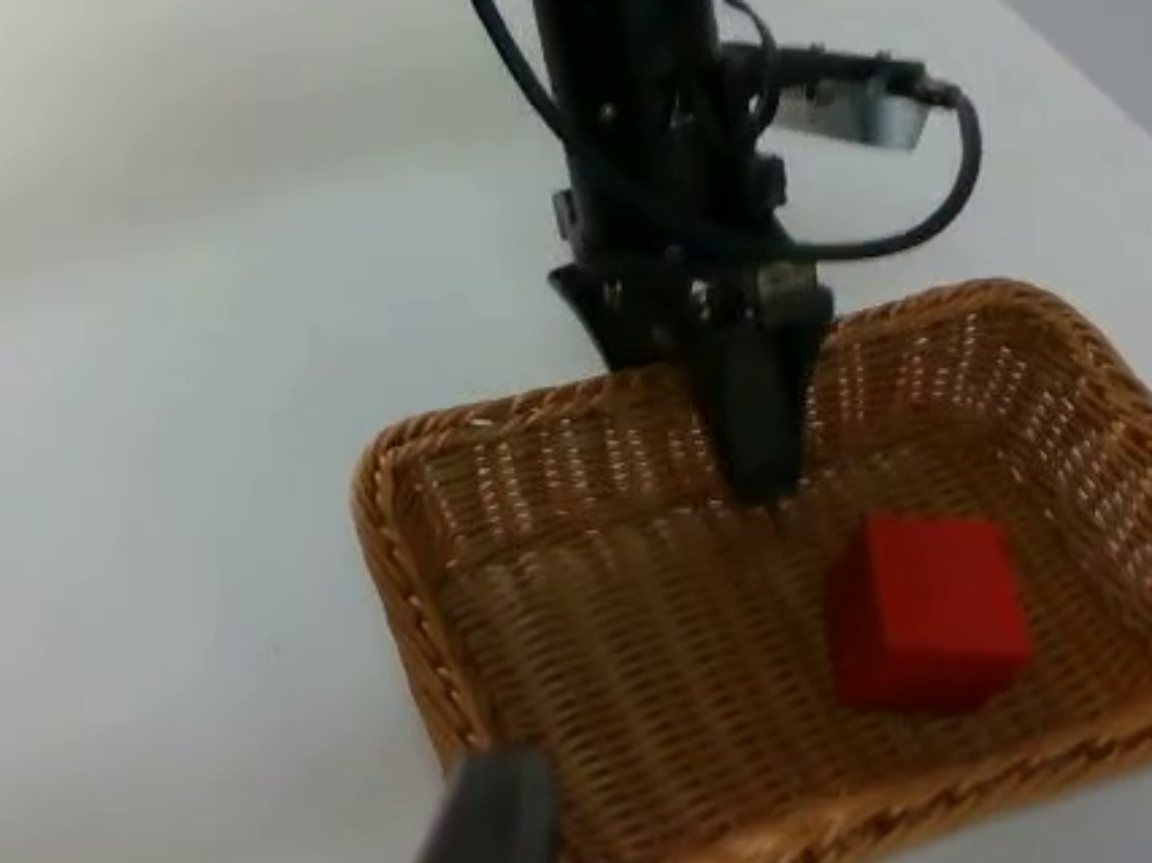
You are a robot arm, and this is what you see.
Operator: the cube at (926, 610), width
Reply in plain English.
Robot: Somewhere near 6.9 centimeters.
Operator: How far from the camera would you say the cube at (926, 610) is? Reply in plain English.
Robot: 54.0 centimeters.
